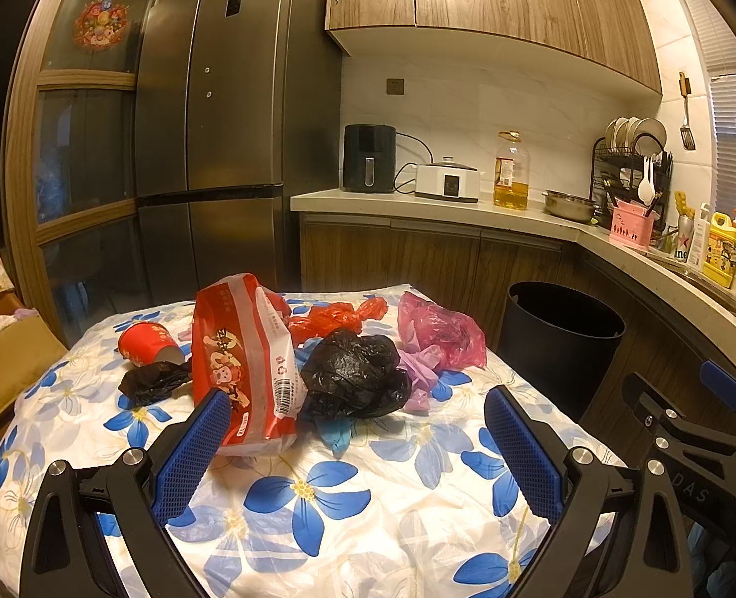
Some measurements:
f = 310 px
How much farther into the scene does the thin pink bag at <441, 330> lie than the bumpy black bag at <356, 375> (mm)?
~102 millimeters
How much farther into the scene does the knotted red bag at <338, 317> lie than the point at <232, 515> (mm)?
~228 millimeters
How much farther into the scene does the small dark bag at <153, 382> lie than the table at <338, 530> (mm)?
~90 millimeters
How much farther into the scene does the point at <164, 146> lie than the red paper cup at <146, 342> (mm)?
~569 millimeters
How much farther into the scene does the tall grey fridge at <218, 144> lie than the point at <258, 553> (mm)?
~686 millimeters
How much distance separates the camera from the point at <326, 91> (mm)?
~1130 millimeters
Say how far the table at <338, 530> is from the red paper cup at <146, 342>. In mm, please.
~307 millimeters
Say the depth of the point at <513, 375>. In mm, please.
~409 millimeters
